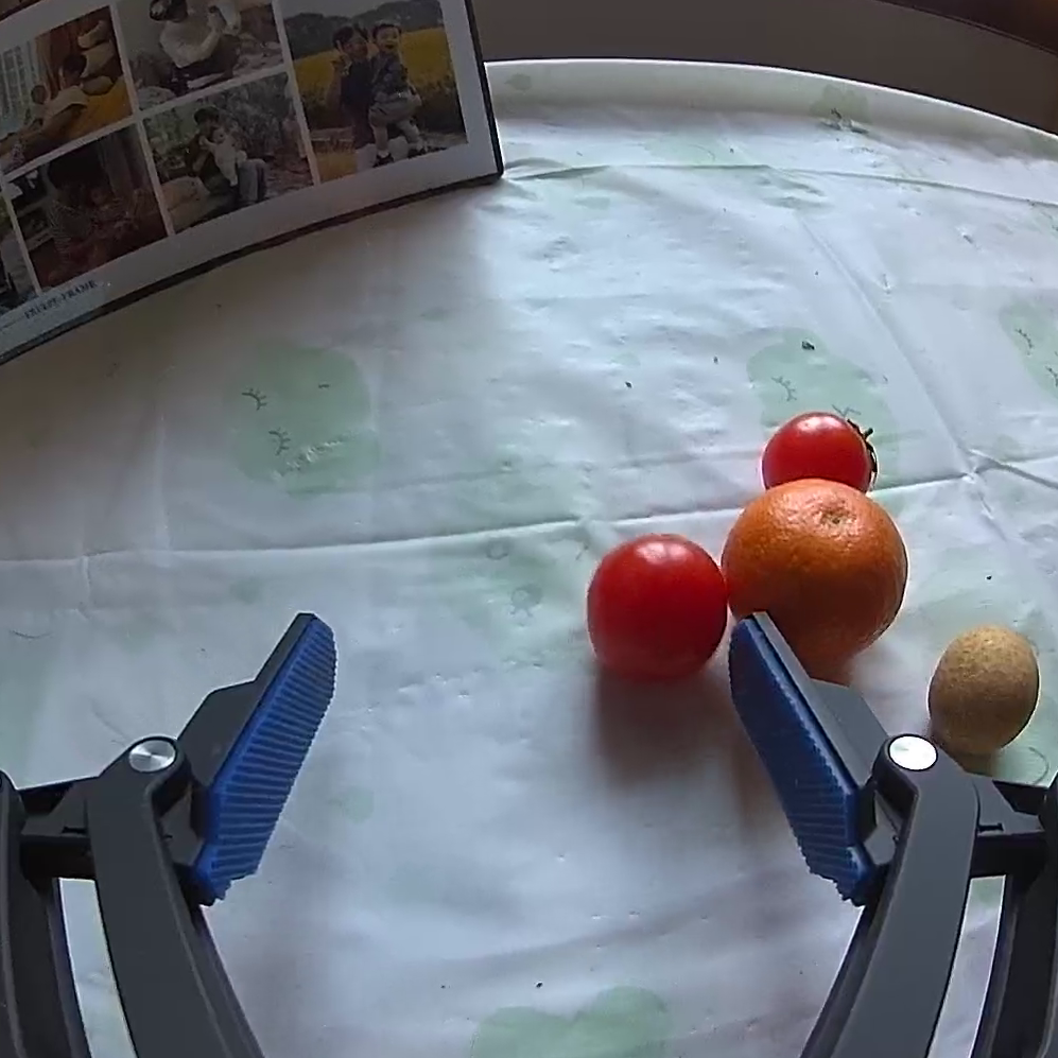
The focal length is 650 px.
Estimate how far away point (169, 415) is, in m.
0.186
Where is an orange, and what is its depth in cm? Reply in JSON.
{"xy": [813, 553], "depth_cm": 11.3}
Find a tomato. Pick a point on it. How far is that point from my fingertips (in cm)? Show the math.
Where the fingertips would meet: pixel (526, 628), depth ≈ 13.1 cm
Tomato: pixel (654, 595), depth ≈ 11.8 cm
Forward = object depth - fingertip depth = 11.8 - 13.1 = -1.3 cm
Right of the fingertips ≈ 2.4 cm
Down from the fingertips ≈ -0.9 cm
Total distance = √(forward² + right² + down²) = √((-1.3)² + 2.4² + (-0.9)²) = 2.9 cm
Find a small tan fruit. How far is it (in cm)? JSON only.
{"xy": [985, 687], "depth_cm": 10.0}
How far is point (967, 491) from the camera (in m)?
0.155
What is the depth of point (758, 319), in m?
0.204
